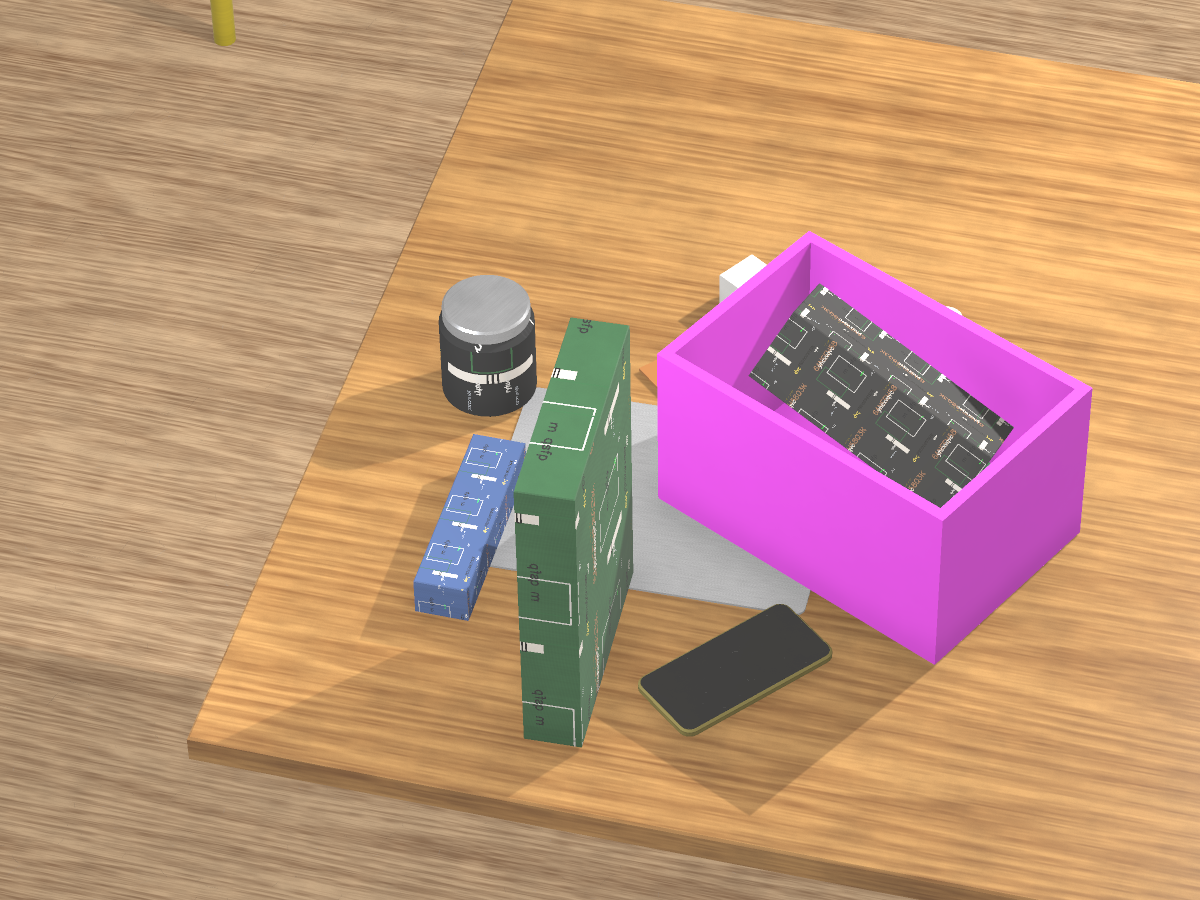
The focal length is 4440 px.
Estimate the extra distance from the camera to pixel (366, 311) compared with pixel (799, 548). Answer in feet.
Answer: Pixel (366, 311) sits 5.1 feet further back.
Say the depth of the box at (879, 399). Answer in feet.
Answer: That's 12.0 feet.
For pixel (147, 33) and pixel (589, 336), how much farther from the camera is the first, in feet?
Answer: It's 6.9 feet deeper.
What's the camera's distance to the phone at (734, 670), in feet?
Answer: About 12.0 feet.
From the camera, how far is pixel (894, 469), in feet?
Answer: I'd estimate 12.0 feet.
